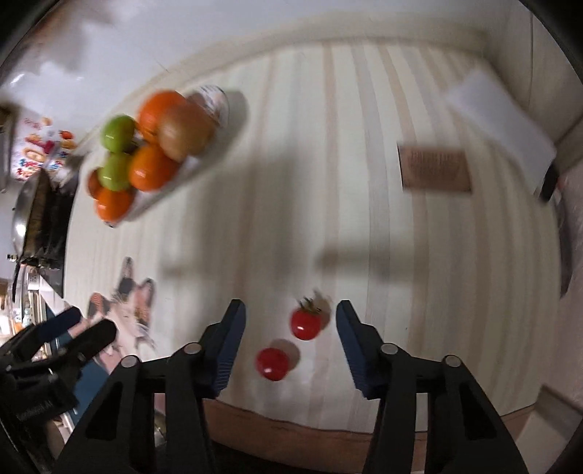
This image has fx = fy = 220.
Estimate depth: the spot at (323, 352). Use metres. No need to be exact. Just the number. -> 0.18
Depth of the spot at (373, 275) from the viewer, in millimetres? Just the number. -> 178
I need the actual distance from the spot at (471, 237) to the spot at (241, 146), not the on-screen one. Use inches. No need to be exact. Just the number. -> 10
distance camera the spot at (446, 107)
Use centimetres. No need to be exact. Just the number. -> 17
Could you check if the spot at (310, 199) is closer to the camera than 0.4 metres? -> yep
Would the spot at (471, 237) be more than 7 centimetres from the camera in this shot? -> yep
